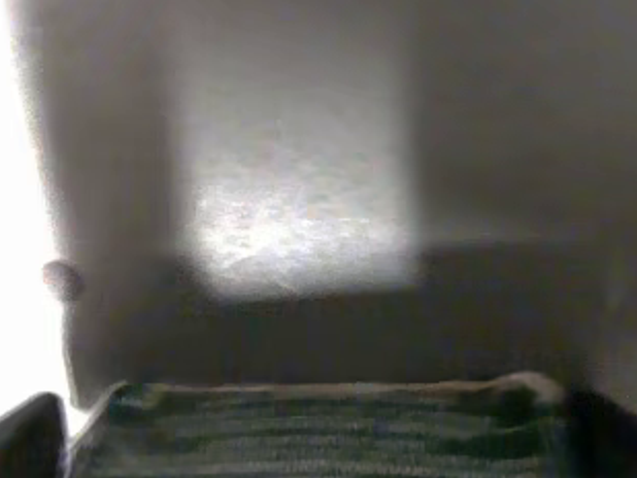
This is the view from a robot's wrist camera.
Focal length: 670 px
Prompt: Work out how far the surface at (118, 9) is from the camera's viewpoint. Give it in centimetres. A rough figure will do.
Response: 7 centimetres

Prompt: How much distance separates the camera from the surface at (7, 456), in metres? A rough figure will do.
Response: 0.08 metres

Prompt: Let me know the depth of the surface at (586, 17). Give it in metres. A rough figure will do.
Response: 0.07 metres

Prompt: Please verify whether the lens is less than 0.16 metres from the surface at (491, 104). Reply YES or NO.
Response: YES

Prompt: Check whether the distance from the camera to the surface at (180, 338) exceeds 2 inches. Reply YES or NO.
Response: YES

